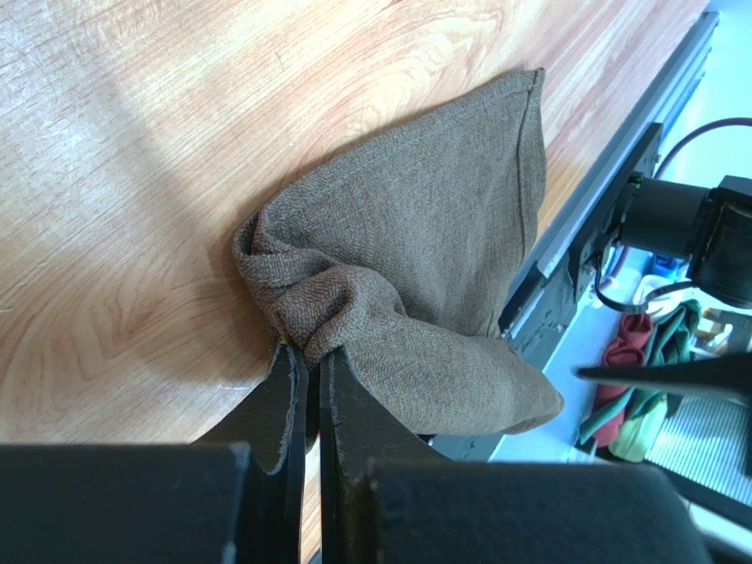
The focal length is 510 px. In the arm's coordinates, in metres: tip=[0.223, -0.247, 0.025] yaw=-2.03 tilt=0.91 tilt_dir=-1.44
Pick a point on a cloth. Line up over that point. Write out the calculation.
Cloth: at (381, 251)
Going straight down, the gripper lands at: (264, 326)
Gap right in the picture: about 0.053 m
Gap up in the picture: about 0.013 m
Picture right, in the arm's axes = (cos(yaw), sin(yaw)) = (cos(-2.03), sin(-2.03)) = (-0.443, -0.896)
Picture up, in the arm's axes = (-sin(yaw), cos(yaw)) = (0.896, -0.443)
Move = gap right * picture right + gap up * picture up = 0.053 * (-0.443, -0.896) + 0.013 * (0.896, -0.443) = (-0.012, -0.053) m
Target = tip + move = (0.223, -0.247) + (-0.012, -0.053) = (0.211, -0.300) m
Length of the move = sqrt((-0.012)^2 + (-0.053)^2) = 0.054 m
Lined up already (within 0.02 m)? 0.054 >= 0.02, so no
